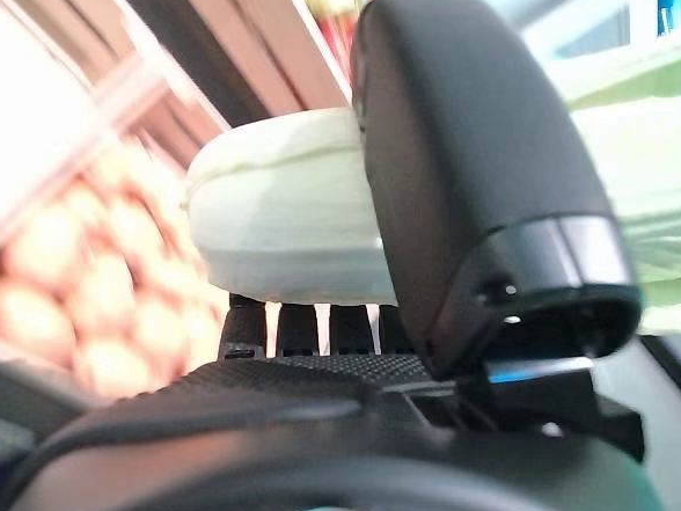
Input: How much distance separates the camera from the point at (517, 15) (millimetres)? Digits only.
Output: 1080
Input: depth from camera for the point at (149, 382)
Answer in millimetres. Digits only.
Output: 396
Input: How far is the point at (155, 143) away from the point at (41, 426) (millimetres)? Digits only.
Output: 382
Input: What's the distance from my viewpoint to the point at (564, 387) (millimetres)? Digits only.
Output: 55
Input: Distance from the point at (517, 15) to the point at (615, 388) (millimetres)? Digits only.
Output: 1629
